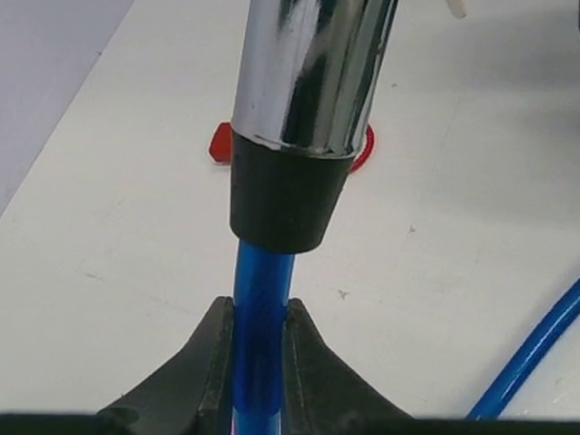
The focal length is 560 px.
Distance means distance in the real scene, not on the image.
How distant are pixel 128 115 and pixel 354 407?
55.0 cm

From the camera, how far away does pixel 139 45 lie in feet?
2.101

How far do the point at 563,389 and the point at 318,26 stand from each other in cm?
26.4

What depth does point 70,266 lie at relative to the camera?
0.503m

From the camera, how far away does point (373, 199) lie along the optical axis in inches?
15.31

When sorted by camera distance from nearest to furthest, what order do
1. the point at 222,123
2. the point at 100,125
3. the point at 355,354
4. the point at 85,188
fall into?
1. the point at 355,354
2. the point at 222,123
3. the point at 85,188
4. the point at 100,125

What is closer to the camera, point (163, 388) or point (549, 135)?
point (163, 388)

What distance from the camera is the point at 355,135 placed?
94mm

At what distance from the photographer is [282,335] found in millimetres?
119

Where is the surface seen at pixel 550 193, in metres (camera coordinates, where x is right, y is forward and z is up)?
(0.154, 0.334, 0.014)

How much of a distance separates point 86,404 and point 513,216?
0.332 meters

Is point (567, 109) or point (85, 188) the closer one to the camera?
point (567, 109)

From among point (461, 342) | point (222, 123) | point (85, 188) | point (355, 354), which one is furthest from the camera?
point (85, 188)

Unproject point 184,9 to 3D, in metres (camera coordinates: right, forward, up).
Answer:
(-0.120, 0.632, 0.235)

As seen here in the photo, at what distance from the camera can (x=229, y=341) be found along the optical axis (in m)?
0.112

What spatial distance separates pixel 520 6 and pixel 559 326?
0.246 meters

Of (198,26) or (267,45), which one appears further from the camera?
(198,26)

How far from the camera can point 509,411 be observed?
285mm

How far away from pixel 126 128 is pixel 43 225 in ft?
0.426

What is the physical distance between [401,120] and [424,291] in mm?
137

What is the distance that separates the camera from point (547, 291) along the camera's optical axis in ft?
1.007

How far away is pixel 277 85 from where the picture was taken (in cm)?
8.7

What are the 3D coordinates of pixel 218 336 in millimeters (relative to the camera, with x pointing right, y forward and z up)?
(-14, 111, -24)
